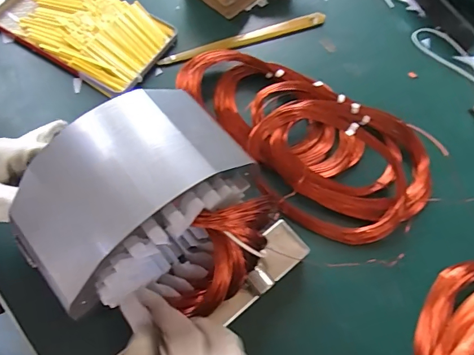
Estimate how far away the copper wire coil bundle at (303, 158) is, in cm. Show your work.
Opposite edges: (175, 80), (430, 198)
Actual span ≈ 29.2 cm
Apparent span = sqrt((430 - 175)^2 + (198 - 80)^2) = 281 px
Focal length ≈ 420 px
Distance from the camera = focal length * actual span / apparent span = 420 * 29.2 / 281 = 43.6 cm
